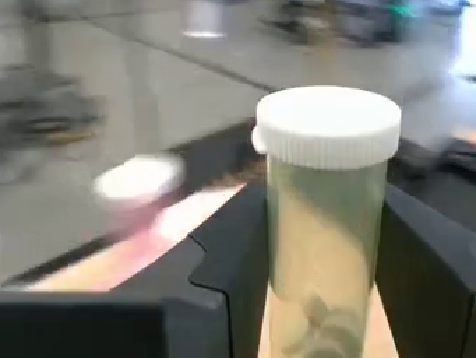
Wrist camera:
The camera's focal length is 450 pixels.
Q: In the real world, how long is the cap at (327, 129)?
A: 26 millimetres
